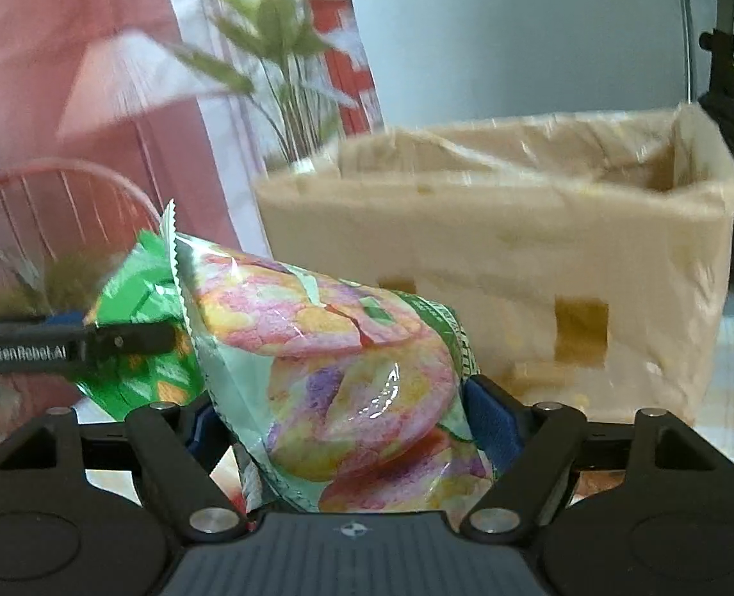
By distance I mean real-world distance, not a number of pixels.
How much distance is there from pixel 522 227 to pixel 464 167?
0.22m

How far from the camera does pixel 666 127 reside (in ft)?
0.98

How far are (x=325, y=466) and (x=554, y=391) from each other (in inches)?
7.18

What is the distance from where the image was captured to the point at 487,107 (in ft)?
3.94

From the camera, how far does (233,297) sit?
0.11 metres

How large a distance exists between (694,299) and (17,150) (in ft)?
2.21

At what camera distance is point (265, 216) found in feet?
1.06

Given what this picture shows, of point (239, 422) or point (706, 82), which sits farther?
point (706, 82)

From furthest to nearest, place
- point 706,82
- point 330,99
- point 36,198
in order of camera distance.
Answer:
1. point 706,82
2. point 330,99
3. point 36,198

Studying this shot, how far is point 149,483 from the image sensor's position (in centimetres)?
6.7

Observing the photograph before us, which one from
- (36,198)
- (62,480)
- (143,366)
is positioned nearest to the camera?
(62,480)

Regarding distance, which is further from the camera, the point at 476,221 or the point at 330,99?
the point at 330,99

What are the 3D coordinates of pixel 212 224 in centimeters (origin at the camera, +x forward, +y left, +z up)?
(70.1, 23.7, 11.1)

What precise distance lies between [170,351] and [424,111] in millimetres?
1112

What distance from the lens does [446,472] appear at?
0.11 m

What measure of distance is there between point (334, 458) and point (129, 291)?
0.609 ft

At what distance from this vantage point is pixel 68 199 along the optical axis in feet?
1.73

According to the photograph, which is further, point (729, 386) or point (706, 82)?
point (706, 82)

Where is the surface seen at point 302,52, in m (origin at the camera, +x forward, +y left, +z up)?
(0.751, 0.111, 0.426)

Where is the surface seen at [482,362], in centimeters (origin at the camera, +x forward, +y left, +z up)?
(26.9, -6.6, -3.7)

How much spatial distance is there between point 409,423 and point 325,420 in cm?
2.0

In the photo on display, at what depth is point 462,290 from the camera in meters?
0.26

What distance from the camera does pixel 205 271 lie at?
4.38 inches
